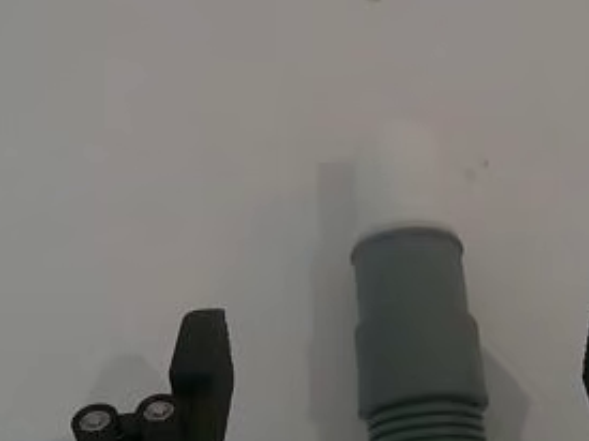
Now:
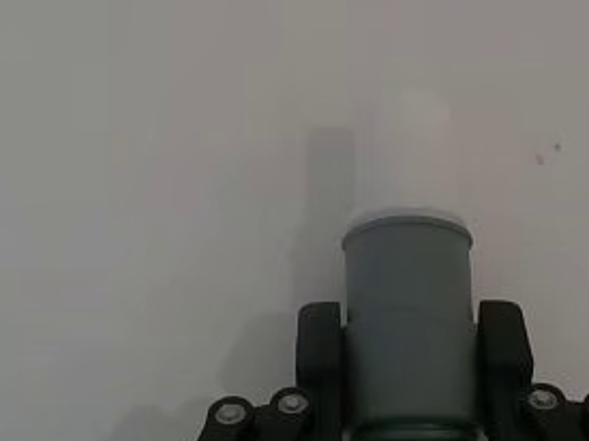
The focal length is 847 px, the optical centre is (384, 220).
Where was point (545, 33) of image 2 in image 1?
[469, 66]
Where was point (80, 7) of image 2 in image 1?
[63, 84]
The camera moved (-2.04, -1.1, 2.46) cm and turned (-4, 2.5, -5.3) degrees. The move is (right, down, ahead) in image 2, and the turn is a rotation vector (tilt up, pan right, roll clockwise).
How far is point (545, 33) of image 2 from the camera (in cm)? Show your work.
In image 1: (469, 66)
Lens distortion: small
Without the rotation = (469, 66) rotated by (4, -2.5, 5.3) degrees = (450, 12)
Parallax in x = 450 - 545 = -95 px
Pixels from centre = 450 - 384 = 66 px
Depth = (focal length · move right - pixels from centre · move ahead) / parallax = (847 · (-2.04) - 66 · 2.46) / (-95) = (-1727.88 - 162.36) / (-95) = -1890.24 / (-95) = 19.9 cm
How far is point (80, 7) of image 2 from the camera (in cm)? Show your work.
In image 1: (63, 84)
Lens distortion: small
Without the rotation = (63, 84) rotated by (4, -2.5, 5.3) degrees = (32, -12)
Parallax in x = 32 - 80 = -48 px
Pixels from centre = 32 - 384 = -352 px
Depth = (focal length · move right - pixels from centre · move ahead) / parallax = (847 · (-2.04) - (-352) · 2.46) / (-48) = (-1727.88 - (-865.92)) / (-48) = -861.96 / (-48) = 18.0 cm
